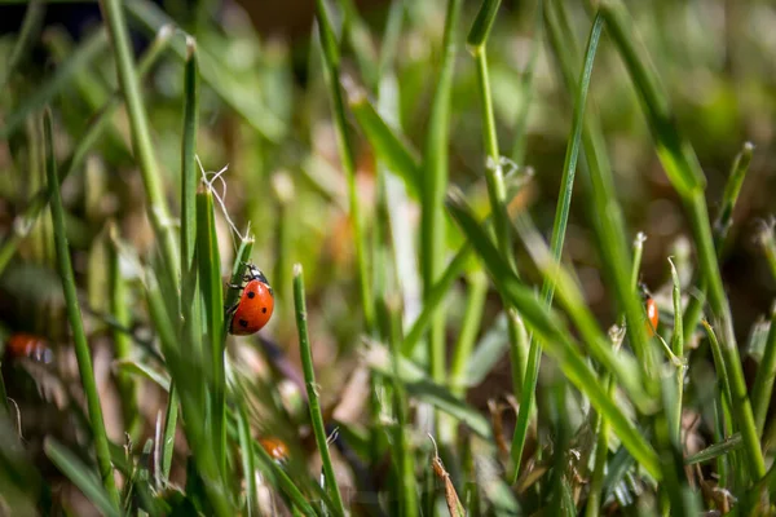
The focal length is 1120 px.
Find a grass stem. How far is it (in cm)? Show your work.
Pixel: (75, 319)
Edge pixels: (44, 118), (114, 502)
Span in pixels = sqrt((114 - 44)**2 + (502 - 118)**2) = 390 px
Real span ~ 3.5 cm
Depth = focal length * real span / span in pixels = 1120 * 3.5 / 390 = 10.1 cm
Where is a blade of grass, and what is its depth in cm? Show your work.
Pixel: (554, 244)
Edge pixels: (515, 481), (596, 16)
Span in pixels = sqrt((596 - 515)**2 + (481 - 16)**2) = 472 px
Real span ~ 4.3 cm
Depth = focal length * real span / span in pixels = 1120 * 4.3 / 472 = 10.2 cm
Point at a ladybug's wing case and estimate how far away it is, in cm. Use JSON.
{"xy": [252, 309], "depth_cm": 11.6}
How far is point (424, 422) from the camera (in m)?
0.124
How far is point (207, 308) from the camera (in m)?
0.102
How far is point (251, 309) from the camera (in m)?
0.116
